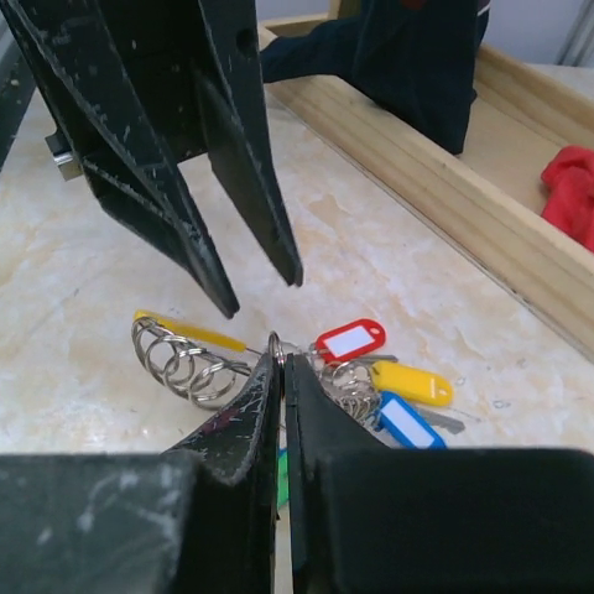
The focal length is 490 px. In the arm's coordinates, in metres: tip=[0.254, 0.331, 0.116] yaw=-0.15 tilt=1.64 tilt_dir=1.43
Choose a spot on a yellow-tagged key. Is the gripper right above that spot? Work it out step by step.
Yellow-tagged key: at (420, 386)
Going straight down, the gripper lands at: (257, 501)
Offset right in the image ≈ 0.084 m
Offset up in the image ≈ 0.063 m
Image right, in the arm's axes = (cos(yaw), sin(yaw)) = (cos(-0.15), sin(-0.15)) = (0.989, -0.149)
Image up, in the arm's axes = (-sin(yaw), cos(yaw)) = (0.149, 0.989)
Move = offset right × image right + offset up × image up = 0.084 × (0.989, -0.149) + 0.063 × (0.149, 0.989) = (0.092, 0.050) m
Target = tip + move = (0.254, 0.331) + (0.092, 0.050) = (0.346, 0.381) m
Length of the move = √(0.092² + 0.050²) = 0.105 m
Lined up (within 0.02 m)? 0.105 ≥ 0.02, so no
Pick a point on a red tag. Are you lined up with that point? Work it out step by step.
Red tag: at (363, 337)
Going straight down, the gripper lands at: (257, 501)
Offset right in the image ≈ 0.053 m
Offset up in the image ≈ 0.087 m
Image right, in the arm's axes = (cos(yaw), sin(yaw)) = (cos(-0.15), sin(-0.15)) = (0.989, -0.149)
Image up, in the arm's axes = (-sin(yaw), cos(yaw)) = (0.149, 0.989)
Move = offset right × image right + offset up × image up = 0.053 × (0.989, -0.149) + 0.087 × (0.149, 0.989) = (0.065, 0.078) m
Target = tip + move = (0.254, 0.331) + (0.065, 0.078) = (0.319, 0.409) m
Length of the move = √(0.065² + 0.078²) = 0.102 m
Lined up (within 0.02 m)? 0.102 ≥ 0.02, so no
